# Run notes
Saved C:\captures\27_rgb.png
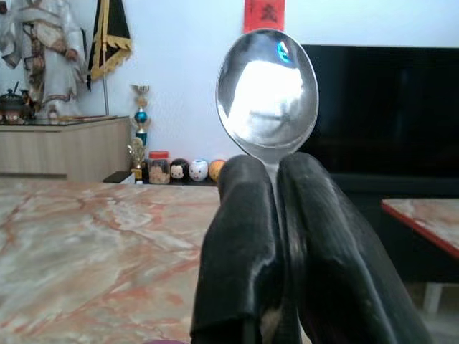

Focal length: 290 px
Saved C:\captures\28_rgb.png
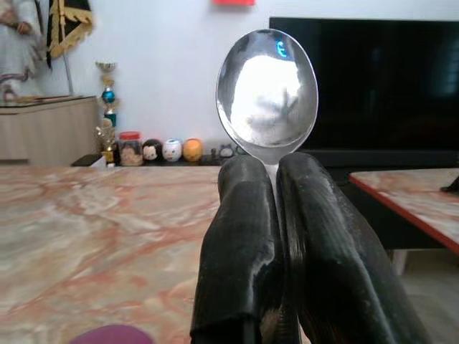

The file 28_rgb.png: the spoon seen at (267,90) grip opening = 4.3 cm
